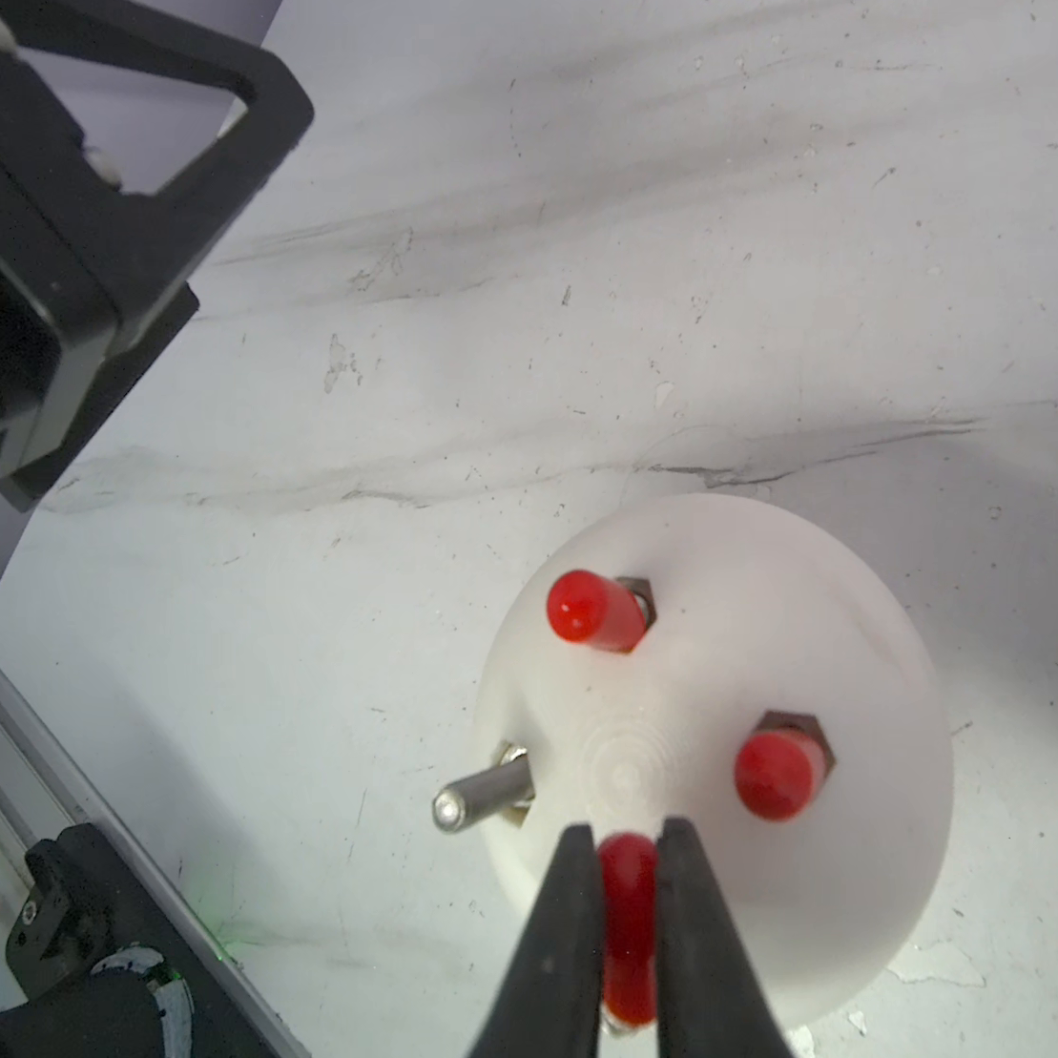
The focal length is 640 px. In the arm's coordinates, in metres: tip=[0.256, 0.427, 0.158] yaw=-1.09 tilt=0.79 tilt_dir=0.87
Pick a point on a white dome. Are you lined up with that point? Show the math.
White dome: pixel (828, 626)
Where the gripper would land if lowered vertically: (624, 857)
Gap right in the picture ≈ 0.029 m
Gap up in the picture ≈ 0.034 m
Picture right, in the arm's axes = (cos(yaw), sin(yaw)) = (cos(-1.09), sin(-1.09)) = (0.462, -0.887)
Picture up, in the arm's axes = (-sin(yaw), cos(yaw)) = (0.887, 0.462)
Move = gap right * picture right + gap up * picture up = 0.029 * (0.462, -0.887) + 0.034 * (0.887, 0.462) = (0.044, -0.010) m
Target = tip + move = (0.256, 0.427) + (0.044, -0.010) = (0.300, 0.417) m
Length of the move = sqrt(0.044^2 + (-0.010)^2) = 0.045 m
Lined up (within 0.02 m)? 0.045 >= 0.02, so no
